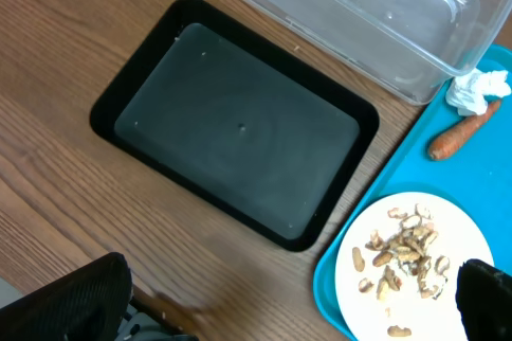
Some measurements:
On the horizontal axis of the image, the black tray at 215,107 is positioned relative to the gripper on the left.
Looking at the gripper, you'd find the plate at 426,315 off to the right in this shot.
In image terms, the vertical direction the black tray at 215,107 must move to reach the plate at 426,315 is down.
